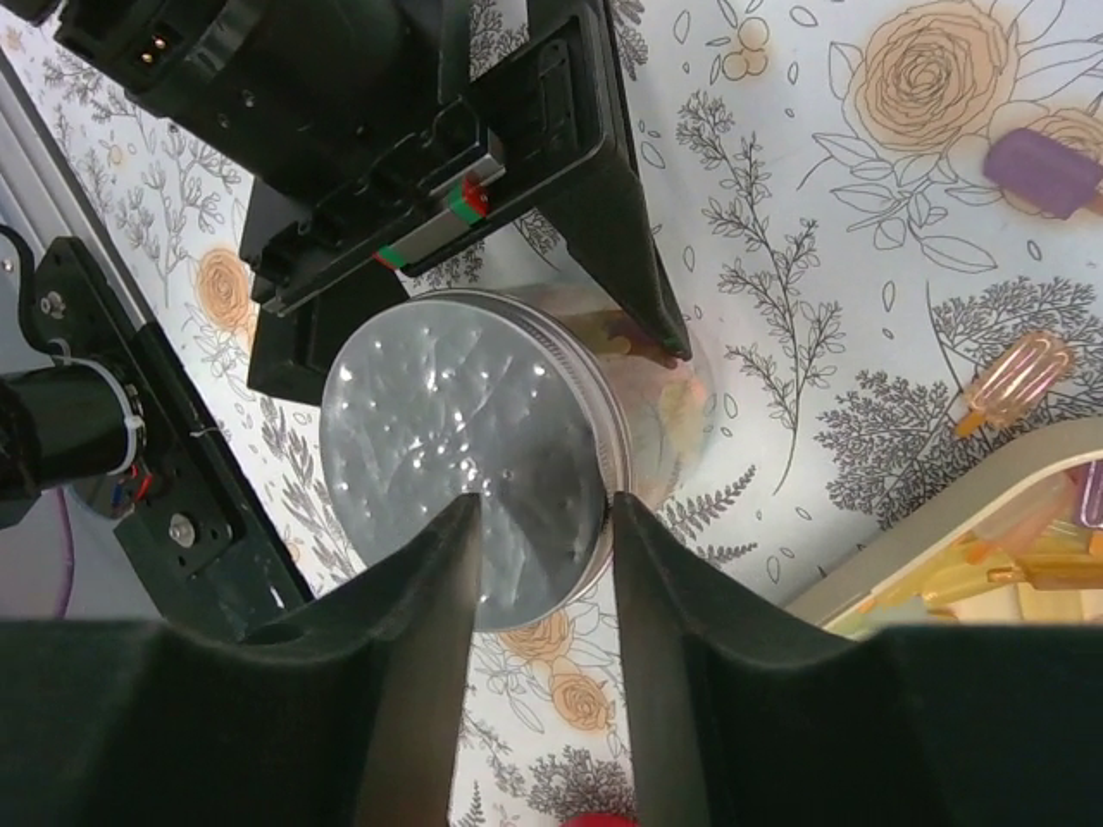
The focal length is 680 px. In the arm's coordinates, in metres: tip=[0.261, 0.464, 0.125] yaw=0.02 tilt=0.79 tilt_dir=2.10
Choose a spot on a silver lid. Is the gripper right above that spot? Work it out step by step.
Silver lid: at (445, 404)
Spot straight below the gripper: (551, 504)
Offset right in the image ≈ -0.028 m
Offset up in the image ≈ 0.022 m
Image right, in the arm's axes = (cos(yaw), sin(yaw)) = (cos(0.02), sin(0.02)) = (1.000, 0.020)
Image up, in the arm's axes = (-sin(yaw), cos(yaw)) = (-0.020, 1.000)
Move = offset right · image right + offset up · image up = -0.028 · (1.000, 0.020) + 0.022 · (-0.020, 1.000) = (-0.028, 0.021) m
Goal = tip + move = (0.261, 0.464) + (-0.028, 0.021) = (0.233, 0.485) m
Distance to move = √((-0.028)² + 0.021²) = 0.035 m
Lined up (within 0.02 m)? 0.035 ≥ 0.02, so no
